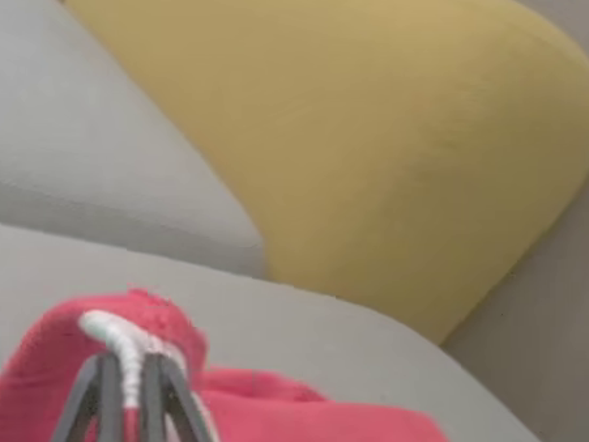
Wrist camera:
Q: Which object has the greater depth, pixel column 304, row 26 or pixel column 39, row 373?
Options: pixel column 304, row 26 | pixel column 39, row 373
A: pixel column 304, row 26
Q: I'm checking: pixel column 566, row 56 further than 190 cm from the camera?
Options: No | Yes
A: No
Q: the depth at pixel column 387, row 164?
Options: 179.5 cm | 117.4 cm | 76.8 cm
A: 76.8 cm
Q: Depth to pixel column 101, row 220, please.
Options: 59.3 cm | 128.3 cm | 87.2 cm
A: 59.3 cm
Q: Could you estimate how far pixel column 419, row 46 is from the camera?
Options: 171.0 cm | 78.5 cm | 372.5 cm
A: 78.5 cm
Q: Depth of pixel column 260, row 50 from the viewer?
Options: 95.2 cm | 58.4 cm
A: 95.2 cm
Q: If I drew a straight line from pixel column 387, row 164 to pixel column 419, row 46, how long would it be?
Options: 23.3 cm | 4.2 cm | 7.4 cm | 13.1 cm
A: 13.1 cm
